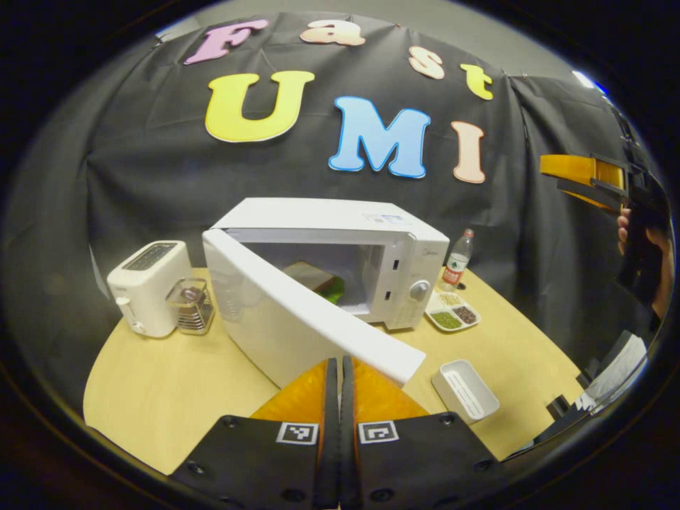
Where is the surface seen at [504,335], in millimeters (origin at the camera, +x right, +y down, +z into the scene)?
(466, 252, 474)

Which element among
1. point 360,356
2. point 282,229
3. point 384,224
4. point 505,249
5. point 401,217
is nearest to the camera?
point 360,356

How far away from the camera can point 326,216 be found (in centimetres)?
44.3

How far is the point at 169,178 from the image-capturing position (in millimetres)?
521

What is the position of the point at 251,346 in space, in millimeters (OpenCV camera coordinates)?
(-136, 160, 304)

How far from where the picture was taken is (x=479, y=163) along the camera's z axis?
751mm

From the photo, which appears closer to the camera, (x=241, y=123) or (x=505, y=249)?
(x=241, y=123)

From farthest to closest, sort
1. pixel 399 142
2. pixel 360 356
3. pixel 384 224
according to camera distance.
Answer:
pixel 399 142 > pixel 384 224 > pixel 360 356

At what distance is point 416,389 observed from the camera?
0.334 meters

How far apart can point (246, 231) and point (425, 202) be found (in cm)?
66.7

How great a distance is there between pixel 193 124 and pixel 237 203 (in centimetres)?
35.2

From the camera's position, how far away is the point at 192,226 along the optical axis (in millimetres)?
606

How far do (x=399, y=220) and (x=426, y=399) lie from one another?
41.1cm

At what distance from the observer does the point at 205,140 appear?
51.4 centimetres

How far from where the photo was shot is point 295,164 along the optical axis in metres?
0.636

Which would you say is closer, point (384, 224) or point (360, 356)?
point (360, 356)

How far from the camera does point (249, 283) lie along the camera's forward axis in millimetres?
218

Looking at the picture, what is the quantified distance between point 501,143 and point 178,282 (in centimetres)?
134.5

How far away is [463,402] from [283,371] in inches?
12.99

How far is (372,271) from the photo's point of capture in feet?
1.601

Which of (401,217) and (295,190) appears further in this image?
(295,190)

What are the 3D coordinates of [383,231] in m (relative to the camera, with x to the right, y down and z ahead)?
(0.077, -0.048, 0.394)

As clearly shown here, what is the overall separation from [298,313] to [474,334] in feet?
1.737
